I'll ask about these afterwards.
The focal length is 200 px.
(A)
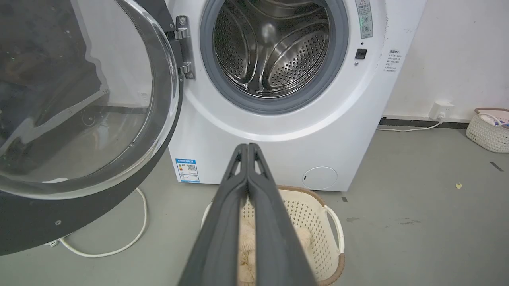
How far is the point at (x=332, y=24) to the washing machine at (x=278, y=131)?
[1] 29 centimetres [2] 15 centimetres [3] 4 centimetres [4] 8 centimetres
[1] 29 centimetres
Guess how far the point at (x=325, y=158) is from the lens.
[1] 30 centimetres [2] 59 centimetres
[2] 59 centimetres
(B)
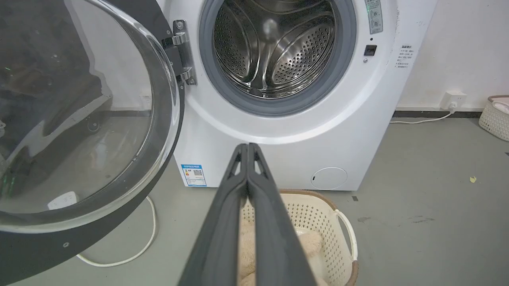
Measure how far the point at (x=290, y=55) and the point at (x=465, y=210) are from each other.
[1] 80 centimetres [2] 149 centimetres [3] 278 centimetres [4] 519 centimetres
[1] 80 centimetres
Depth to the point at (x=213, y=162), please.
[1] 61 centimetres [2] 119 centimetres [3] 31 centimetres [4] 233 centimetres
[1] 61 centimetres
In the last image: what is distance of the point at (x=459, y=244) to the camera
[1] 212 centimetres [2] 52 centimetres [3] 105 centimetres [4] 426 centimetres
[2] 52 centimetres
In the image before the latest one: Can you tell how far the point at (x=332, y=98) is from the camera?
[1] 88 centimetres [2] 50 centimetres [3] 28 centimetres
[2] 50 centimetres
